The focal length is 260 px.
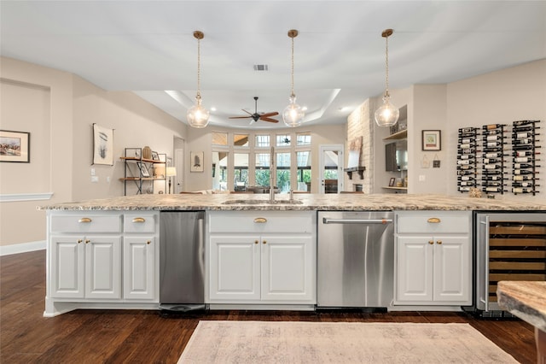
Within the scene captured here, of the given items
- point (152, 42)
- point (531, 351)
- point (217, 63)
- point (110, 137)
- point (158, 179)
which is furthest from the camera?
point (158, 179)

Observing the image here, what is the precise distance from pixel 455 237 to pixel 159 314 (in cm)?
257

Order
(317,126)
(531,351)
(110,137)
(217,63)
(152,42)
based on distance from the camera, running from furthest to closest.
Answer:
(317,126)
(110,137)
(217,63)
(152,42)
(531,351)

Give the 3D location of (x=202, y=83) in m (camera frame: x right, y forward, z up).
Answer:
(-1.32, 4.93, 1.85)

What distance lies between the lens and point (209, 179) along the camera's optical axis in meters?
9.66

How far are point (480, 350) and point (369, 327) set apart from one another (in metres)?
0.69

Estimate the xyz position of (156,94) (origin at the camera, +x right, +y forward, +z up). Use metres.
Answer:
(-2.74, 6.18, 2.06)

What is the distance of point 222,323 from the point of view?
206cm

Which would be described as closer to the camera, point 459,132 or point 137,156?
point 459,132

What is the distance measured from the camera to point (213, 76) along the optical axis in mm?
4605

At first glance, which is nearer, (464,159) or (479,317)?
(479,317)

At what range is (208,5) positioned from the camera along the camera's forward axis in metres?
2.76

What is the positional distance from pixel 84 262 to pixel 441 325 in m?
2.90

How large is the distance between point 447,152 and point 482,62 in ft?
5.04

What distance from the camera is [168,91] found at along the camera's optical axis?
6.20 m

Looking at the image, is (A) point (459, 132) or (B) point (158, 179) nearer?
(A) point (459, 132)

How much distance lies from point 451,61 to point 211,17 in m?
3.57

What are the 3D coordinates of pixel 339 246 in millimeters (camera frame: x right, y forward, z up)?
(546, 2172, -532)

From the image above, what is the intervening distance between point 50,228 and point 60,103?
10.3ft

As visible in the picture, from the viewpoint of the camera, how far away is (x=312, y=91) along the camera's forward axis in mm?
6324

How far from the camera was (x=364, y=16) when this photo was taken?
294cm

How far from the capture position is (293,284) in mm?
2182

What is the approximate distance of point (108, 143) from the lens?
5.27 meters
